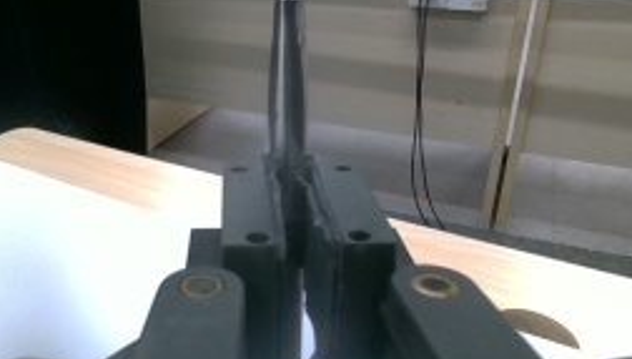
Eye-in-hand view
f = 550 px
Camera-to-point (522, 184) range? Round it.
176 centimeters.
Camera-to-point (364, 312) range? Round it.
8 centimeters.
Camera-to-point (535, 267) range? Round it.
39 centimeters.
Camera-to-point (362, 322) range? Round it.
8 centimeters.
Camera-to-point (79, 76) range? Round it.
133 centimeters.
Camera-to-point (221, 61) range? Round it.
162 centimeters.
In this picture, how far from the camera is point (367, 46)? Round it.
144 centimeters.
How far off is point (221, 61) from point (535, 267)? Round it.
137 centimeters.
